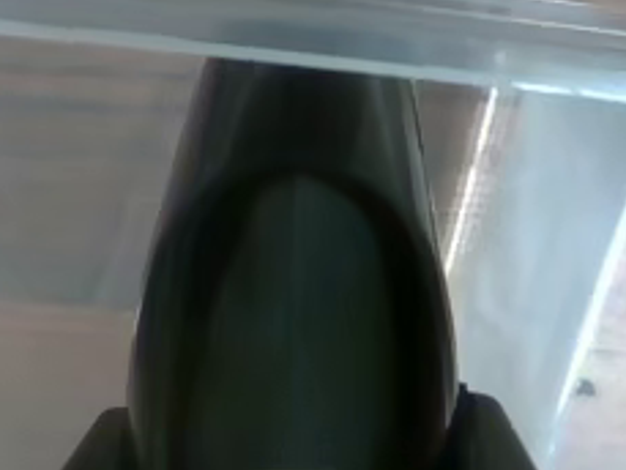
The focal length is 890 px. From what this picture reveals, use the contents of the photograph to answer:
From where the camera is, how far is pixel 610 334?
0.817 feet

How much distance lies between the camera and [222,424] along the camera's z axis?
7.9 cm

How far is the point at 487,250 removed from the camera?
230mm

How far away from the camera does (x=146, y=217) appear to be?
219 millimetres

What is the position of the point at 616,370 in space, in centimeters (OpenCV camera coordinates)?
(8.3, 3.6, 25.6)

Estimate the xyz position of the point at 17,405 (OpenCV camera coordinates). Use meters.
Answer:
(-0.084, 0.048, 0.251)

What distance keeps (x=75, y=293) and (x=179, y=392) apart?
0.513ft

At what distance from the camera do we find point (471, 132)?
0.21 meters

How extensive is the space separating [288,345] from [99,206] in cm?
14.4

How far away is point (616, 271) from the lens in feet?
0.78

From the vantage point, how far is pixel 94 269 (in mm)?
227

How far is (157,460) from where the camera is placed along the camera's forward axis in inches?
3.15

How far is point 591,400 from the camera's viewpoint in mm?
263

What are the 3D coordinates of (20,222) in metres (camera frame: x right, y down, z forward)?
(-0.073, -0.003, 0.217)

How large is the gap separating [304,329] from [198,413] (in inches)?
0.48
